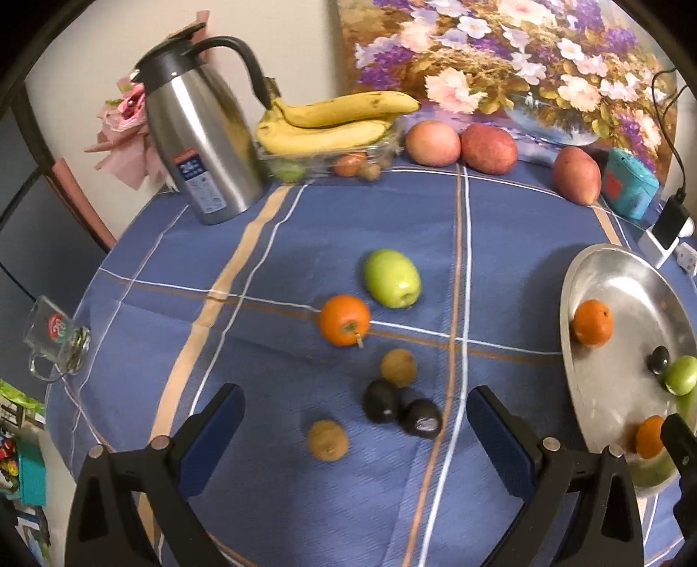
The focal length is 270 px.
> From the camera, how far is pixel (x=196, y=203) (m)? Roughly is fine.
About 0.29 metres from the camera.
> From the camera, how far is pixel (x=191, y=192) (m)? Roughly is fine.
About 0.27 metres from the camera.
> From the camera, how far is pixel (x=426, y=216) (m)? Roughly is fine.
About 0.26 metres from the camera.
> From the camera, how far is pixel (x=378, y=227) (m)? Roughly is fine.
About 0.26 metres from the camera.
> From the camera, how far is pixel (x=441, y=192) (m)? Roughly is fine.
About 0.27 metres from the camera.
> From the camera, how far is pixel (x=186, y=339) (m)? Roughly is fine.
About 0.22 metres from the camera.
